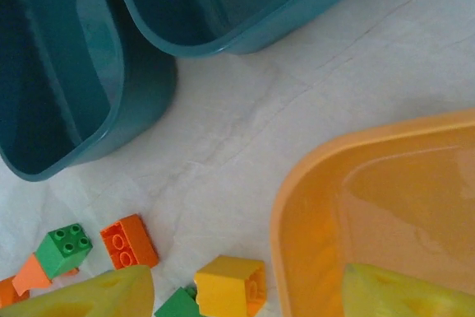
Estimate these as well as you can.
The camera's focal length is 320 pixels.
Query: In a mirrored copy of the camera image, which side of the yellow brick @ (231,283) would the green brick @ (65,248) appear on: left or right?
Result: right
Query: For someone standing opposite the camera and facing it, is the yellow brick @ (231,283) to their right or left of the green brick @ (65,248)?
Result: left
